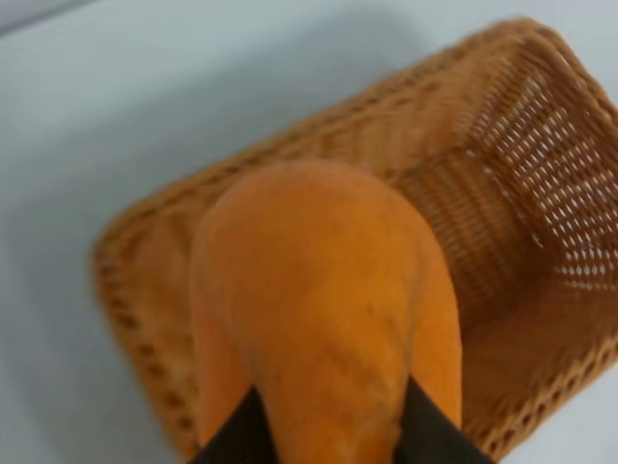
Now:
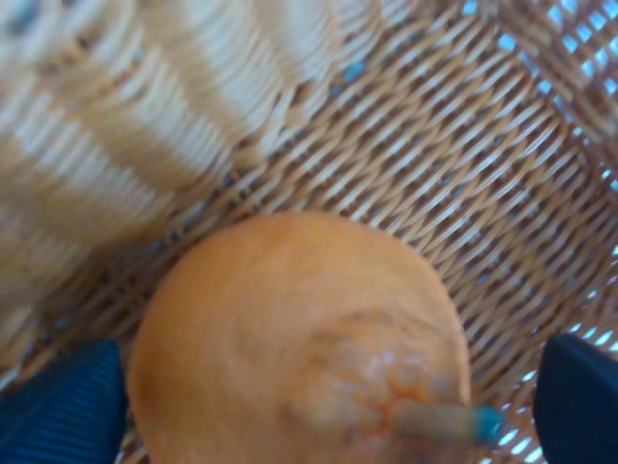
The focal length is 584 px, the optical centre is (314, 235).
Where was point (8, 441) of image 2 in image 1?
on the gripper
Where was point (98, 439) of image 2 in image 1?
on the gripper
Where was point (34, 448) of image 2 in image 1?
on the gripper
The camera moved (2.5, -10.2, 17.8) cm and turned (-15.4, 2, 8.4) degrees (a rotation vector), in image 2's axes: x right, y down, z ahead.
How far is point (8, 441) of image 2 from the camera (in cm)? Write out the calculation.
Match in image 1: it moves with the camera, so can't triangulate
Estimated depth ≈ 8.3 cm
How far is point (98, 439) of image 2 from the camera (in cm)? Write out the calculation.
Match in image 1: it moves with the camera, so can't triangulate
Estimated depth ≈ 11.1 cm
